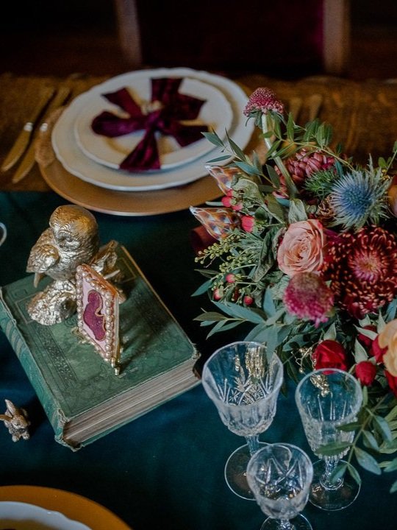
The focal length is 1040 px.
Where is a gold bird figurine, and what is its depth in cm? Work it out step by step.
Position in the image: (63, 260)
Edges: (43, 322), (81, 207)
Size in the image = √((81 − 43)² + (322 − 207)²) = 121 px
Actual size ≈ 13.7 cm
Distance from the camera = focal length × actual size ÷ size in the image = 1040 × 13.7 ÷ 121 = 117.8 cm
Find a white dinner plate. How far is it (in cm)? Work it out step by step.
Position in the image: (150, 178)
Edges: (59, 159), (242, 113)
Size in the image = √((242 − 59)² + (159 − 113)²) = 189 px
Actual size ≈ 25.4 cm
Distance from the camera = focal length × actual size ÷ size in the image = 1040 × 25.4 ÷ 189 = 139.8 cm
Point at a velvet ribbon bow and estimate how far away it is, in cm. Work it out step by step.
Position in the image: (151, 121)
Edges: (97, 133), (204, 102)
Size in the image = √((204 − 97)² + (133 − 102)²) = 111 px
Actual size ≈ 15.4 cm
Distance from the camera = focal length × actual size ÷ size in the image = 1040 × 15.4 ÷ 111 = 144.3 cm
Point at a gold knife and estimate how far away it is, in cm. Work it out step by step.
Position in the image: (42, 129)
Edges: (15, 183), (65, 86)
Size in the image = √((65 − 15)² + (183 − 86)²) = 109 px
Actual size ≈ 15.4 cm
Distance from the camera = focal length × actual size ÷ size in the image = 1040 × 15.4 ÷ 109 = 146.9 cm
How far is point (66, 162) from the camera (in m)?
1.385
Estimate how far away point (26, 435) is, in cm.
115.5
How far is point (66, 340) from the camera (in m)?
1.195
